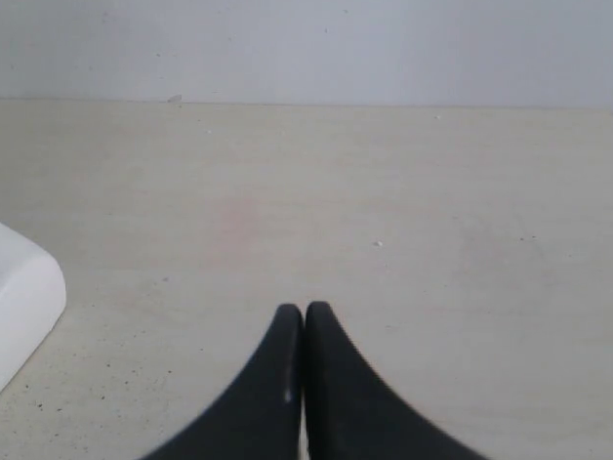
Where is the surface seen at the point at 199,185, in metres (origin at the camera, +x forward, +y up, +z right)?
(0.541, 0.051, -0.121)

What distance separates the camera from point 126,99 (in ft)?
2.359

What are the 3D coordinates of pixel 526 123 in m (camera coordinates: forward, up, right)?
(0.678, 0.150, 0.310)

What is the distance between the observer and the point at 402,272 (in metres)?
0.426

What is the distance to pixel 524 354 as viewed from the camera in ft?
1.177

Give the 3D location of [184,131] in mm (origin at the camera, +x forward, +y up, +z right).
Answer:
(649, 134, -165)

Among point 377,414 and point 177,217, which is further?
point 177,217

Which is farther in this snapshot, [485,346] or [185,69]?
[185,69]

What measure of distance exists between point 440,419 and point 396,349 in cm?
5.8

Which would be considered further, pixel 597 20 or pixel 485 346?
pixel 597 20

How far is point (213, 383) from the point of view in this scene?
1.110ft

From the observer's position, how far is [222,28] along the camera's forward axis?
25.35 inches

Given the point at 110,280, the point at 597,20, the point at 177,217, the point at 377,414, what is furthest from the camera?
the point at 597,20

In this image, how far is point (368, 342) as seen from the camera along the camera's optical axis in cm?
36.5

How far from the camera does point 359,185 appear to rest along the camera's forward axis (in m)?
0.543

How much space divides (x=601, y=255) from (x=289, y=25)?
458 mm

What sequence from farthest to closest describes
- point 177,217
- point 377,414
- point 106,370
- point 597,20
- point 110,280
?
point 597,20 > point 177,217 > point 110,280 > point 106,370 > point 377,414

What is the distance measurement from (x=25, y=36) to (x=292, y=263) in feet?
1.754

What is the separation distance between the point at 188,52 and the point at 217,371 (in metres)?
0.486

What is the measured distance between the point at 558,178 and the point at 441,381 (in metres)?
0.339

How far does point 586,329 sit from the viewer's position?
0.378 meters

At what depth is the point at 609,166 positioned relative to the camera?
1.910ft

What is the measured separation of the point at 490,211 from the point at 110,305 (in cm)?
37.5
